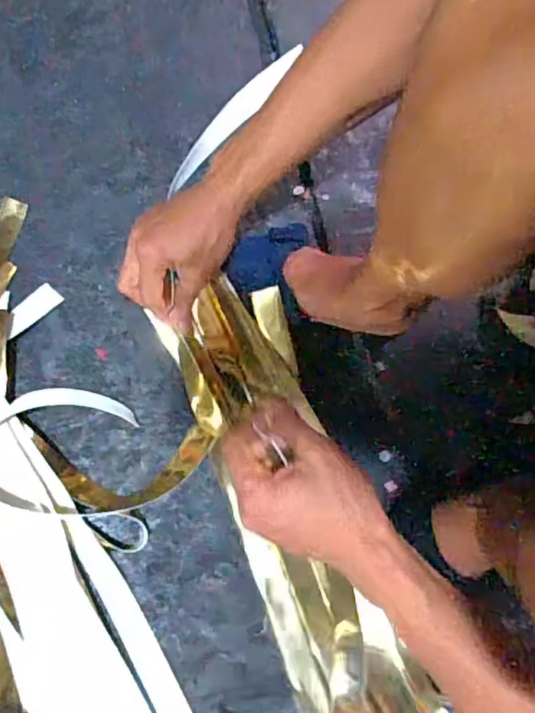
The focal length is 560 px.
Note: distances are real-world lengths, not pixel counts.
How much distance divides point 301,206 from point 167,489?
32.7 cm

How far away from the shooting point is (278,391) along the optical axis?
53.7 cm

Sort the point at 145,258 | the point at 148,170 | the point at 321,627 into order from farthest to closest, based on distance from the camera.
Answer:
the point at 148,170
the point at 321,627
the point at 145,258

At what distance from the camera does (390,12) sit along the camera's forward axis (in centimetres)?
38.3

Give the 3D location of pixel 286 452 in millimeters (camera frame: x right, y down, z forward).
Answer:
(9, 64, 376)

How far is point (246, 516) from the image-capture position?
0.37m

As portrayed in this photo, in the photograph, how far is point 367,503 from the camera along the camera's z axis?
363mm

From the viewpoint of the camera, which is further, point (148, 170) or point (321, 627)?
point (148, 170)

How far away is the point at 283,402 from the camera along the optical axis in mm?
531

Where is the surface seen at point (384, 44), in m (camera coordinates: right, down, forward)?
(0.073, -0.205, 0.391)

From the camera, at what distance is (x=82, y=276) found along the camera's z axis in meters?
0.55

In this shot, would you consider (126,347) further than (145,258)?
Yes

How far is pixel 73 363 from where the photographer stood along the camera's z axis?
1.747 ft

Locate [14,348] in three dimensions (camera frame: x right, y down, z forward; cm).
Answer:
(-24.8, -0.7, 51.2)

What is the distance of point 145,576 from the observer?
1.705 feet

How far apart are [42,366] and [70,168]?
0.21 meters

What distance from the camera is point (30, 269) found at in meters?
0.54

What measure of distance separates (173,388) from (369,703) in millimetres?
335

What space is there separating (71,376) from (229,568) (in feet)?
0.80

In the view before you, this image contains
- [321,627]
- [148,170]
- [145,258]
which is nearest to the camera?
[145,258]

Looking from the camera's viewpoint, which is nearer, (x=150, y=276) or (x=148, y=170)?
(x=150, y=276)

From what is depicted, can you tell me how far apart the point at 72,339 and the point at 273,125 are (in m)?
0.27
